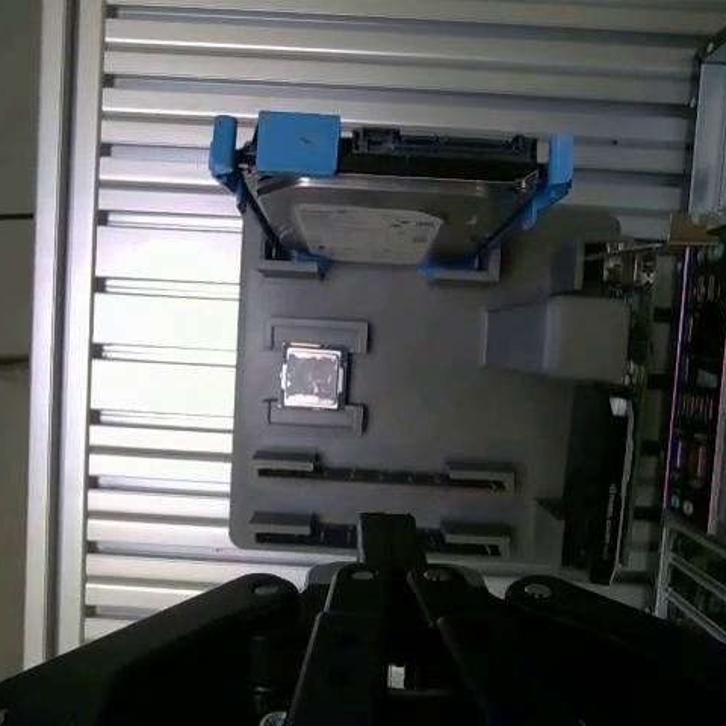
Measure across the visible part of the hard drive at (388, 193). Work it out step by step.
Actual size ~ 11.3 cm
Edge pixels: (218, 179), (543, 207)
Apparent size = sqrt((543 - 218)**2 + (207 - 179)**2) = 326 px
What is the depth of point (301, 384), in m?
0.333
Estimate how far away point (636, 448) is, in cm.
27.1
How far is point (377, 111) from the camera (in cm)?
34.3
